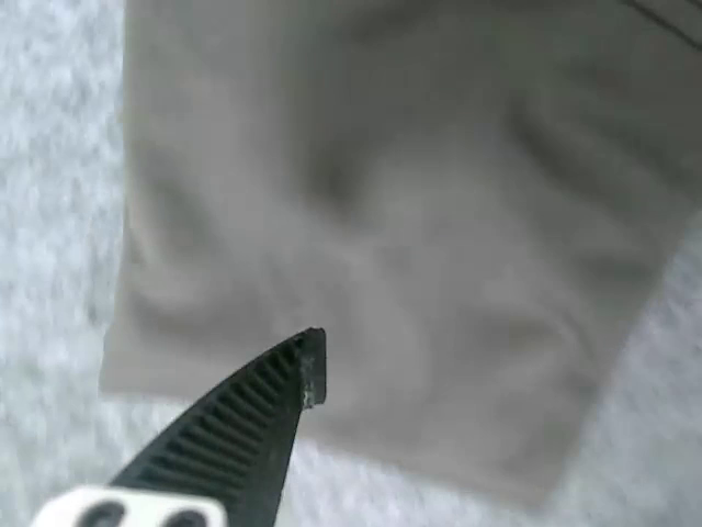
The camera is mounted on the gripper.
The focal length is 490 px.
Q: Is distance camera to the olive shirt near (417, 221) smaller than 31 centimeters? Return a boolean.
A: true
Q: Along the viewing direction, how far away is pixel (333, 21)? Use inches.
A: 5.8 inches
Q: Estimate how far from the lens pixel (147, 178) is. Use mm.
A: 169 millimeters
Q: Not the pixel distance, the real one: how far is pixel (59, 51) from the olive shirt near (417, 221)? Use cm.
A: 12.7 centimeters
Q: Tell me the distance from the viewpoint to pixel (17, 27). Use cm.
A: 15.6 centimeters
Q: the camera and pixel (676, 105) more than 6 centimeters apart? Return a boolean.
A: true
